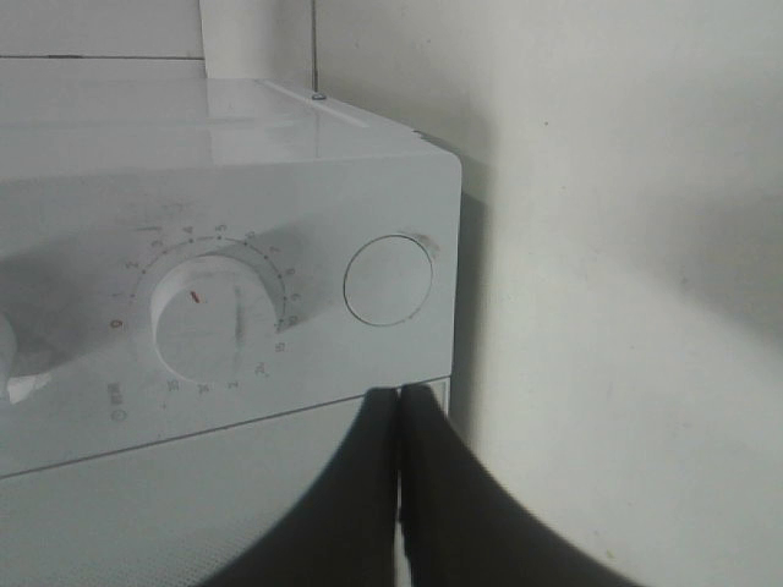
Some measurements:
In the wrist camera image, does the round button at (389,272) need to be moved right or left to be at the larger white knob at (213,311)? left
Is the larger white knob too big across to fit between gripper fingers set to 50 millimetres? Yes or no? no
